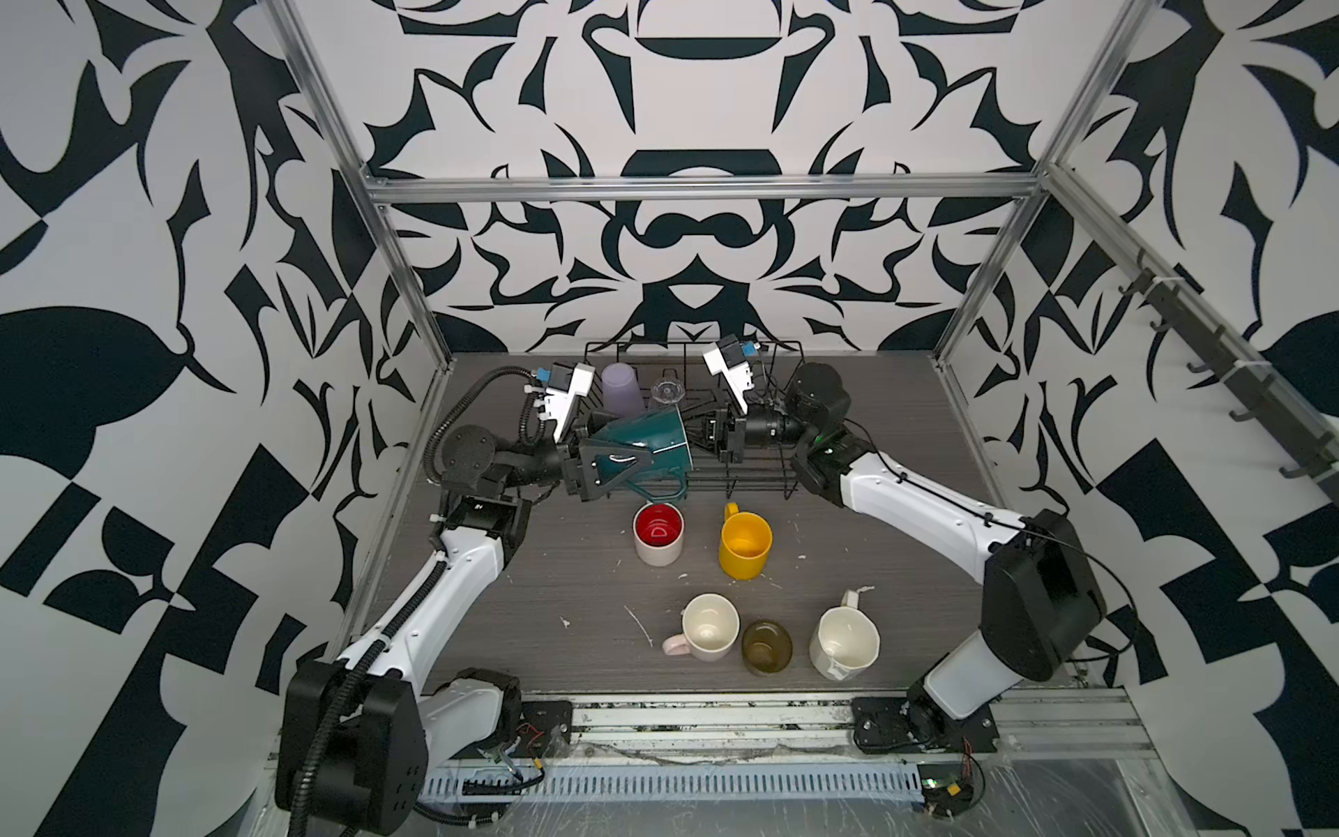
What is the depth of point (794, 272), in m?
1.117
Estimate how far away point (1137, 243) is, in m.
0.754
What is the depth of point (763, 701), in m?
0.786
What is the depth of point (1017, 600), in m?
0.445
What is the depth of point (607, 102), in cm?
85.6
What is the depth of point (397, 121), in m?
0.882
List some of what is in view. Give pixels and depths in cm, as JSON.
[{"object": "cream mug pink handle", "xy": [710, 630], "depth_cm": 83.4}, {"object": "aluminium frame crossbar", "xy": [674, 188], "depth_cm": 95.4}, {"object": "cream white mug", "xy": [844, 642], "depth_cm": 82.4}, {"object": "olive green glass", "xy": [767, 646], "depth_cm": 82.2}, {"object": "green circuit board", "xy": [944, 785], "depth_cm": 72.1}, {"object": "white slotted cable duct", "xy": [877, 782], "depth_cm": 71.5}]
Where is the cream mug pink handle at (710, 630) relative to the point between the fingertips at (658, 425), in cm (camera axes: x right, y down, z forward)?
7.7, 32.8, 16.5
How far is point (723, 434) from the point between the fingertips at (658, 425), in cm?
8.3
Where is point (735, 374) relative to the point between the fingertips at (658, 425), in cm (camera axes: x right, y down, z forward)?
9.4, -6.3, -2.6
